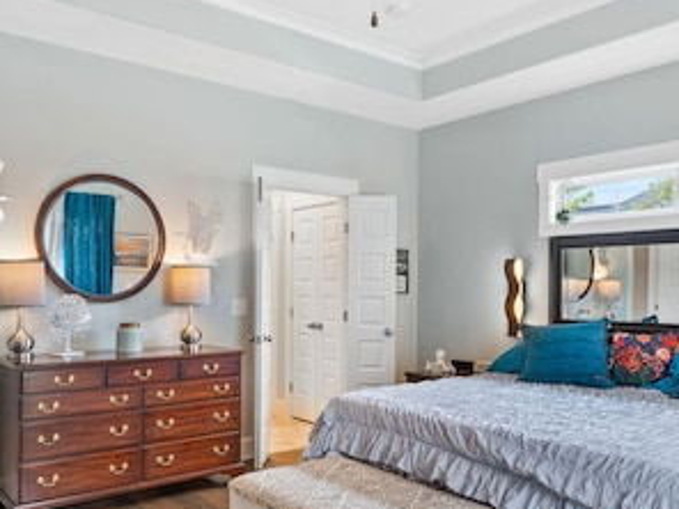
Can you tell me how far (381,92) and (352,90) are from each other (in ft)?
0.78

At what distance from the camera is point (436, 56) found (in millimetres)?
5037

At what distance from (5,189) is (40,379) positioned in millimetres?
1216

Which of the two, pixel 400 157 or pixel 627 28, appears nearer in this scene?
pixel 627 28

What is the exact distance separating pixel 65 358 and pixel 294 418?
3.28 m

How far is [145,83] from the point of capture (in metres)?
4.43

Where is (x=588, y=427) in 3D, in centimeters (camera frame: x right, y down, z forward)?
(108, 76, 279)

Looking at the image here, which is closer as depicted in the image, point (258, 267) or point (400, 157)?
point (258, 267)

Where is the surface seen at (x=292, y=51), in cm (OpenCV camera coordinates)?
(-32, -135, 445)

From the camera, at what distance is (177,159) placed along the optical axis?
15.0 feet

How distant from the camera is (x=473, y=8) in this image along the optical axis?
4309 millimetres

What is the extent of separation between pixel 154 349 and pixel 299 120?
2.15 meters

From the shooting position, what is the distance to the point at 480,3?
425cm

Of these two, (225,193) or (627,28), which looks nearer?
(627,28)

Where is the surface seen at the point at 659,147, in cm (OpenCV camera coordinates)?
(210, -69, 434)

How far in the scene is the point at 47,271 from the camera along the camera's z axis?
397 cm

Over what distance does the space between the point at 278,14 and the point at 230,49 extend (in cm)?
43

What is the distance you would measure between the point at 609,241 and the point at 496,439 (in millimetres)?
2360

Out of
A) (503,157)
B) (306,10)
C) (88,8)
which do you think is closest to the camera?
(88,8)

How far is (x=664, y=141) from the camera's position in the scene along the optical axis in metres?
4.34

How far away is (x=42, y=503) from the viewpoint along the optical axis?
11.1 ft

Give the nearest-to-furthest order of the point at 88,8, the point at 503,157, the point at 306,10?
the point at 88,8
the point at 306,10
the point at 503,157

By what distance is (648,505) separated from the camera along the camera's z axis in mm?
2198
